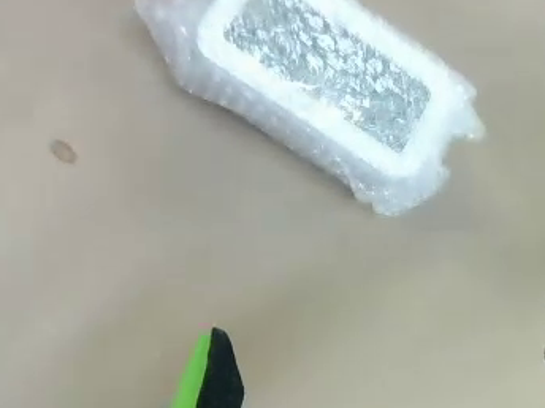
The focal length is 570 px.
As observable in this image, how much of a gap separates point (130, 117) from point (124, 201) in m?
0.046

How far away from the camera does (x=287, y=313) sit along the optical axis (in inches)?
12.96

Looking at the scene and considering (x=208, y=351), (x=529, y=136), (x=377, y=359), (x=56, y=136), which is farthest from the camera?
(x=529, y=136)

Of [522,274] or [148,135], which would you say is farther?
[522,274]

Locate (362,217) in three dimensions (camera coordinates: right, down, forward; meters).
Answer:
(0.053, 0.008, 0.338)

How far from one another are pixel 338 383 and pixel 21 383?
18.7cm

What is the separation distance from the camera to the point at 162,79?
314 mm

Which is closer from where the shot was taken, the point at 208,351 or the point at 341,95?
the point at 208,351

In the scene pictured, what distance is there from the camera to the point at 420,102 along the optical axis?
0.950ft

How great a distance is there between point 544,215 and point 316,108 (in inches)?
7.71

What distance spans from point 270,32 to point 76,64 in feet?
0.373

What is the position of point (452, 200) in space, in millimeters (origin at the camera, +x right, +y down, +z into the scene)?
(113, -2, 351)

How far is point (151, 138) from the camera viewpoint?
31.3cm

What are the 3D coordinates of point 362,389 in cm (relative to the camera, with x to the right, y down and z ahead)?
(5.2, 11.5, 33.8)

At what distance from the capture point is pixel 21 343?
0.978 feet

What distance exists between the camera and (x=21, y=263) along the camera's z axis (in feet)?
0.980

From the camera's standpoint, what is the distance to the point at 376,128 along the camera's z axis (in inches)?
11.22

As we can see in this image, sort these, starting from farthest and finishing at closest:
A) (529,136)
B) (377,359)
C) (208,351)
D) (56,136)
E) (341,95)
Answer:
(529,136), (377,359), (56,136), (341,95), (208,351)

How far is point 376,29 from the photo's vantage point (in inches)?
11.24

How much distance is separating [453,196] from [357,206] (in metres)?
0.066

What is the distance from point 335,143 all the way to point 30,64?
176mm

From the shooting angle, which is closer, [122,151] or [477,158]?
[122,151]

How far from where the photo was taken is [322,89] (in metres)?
0.280
